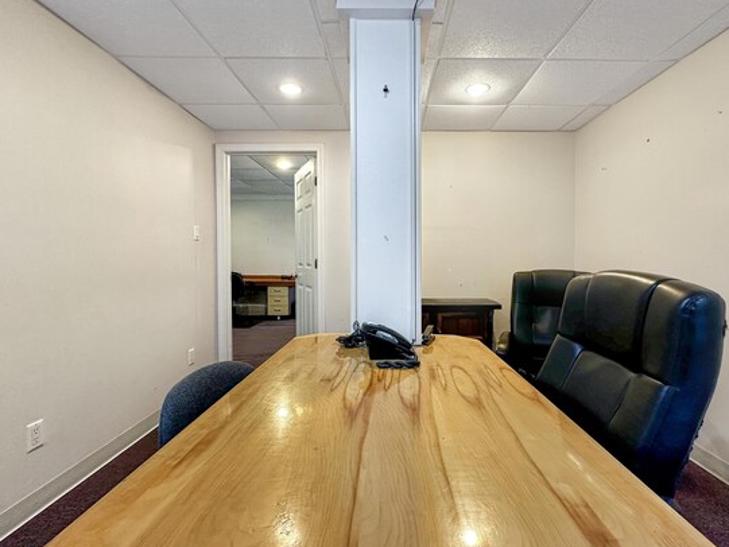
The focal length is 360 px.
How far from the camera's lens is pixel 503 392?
0.94m

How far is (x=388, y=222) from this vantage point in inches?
61.0

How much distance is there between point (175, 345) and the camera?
111 inches

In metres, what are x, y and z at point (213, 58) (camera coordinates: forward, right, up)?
(2.15, -0.87, 1.25)

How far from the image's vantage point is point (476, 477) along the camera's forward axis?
0.59 m

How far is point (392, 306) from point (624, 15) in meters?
1.77

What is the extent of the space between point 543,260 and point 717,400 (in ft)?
5.46

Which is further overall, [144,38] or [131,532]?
[144,38]

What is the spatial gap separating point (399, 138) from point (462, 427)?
1200 millimetres

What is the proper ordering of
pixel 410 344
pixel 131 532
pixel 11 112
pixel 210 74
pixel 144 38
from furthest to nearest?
pixel 210 74, pixel 144 38, pixel 11 112, pixel 410 344, pixel 131 532

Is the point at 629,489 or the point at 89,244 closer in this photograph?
the point at 629,489

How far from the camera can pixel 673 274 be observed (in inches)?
82.7

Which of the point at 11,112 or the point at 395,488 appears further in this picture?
the point at 11,112

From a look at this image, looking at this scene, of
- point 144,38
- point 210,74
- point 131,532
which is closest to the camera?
point 131,532

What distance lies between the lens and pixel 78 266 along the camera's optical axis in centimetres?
199

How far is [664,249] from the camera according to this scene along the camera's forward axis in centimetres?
217

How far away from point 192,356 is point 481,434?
2812mm

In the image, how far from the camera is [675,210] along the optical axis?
6.81 feet

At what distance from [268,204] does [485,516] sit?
6891 mm

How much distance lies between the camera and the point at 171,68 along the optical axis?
2284 mm

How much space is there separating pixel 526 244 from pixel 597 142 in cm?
101

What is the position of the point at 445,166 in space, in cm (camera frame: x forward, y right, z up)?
(328, 75, 99)

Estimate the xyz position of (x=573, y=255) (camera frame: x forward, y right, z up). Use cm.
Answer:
(324, 194, 17)
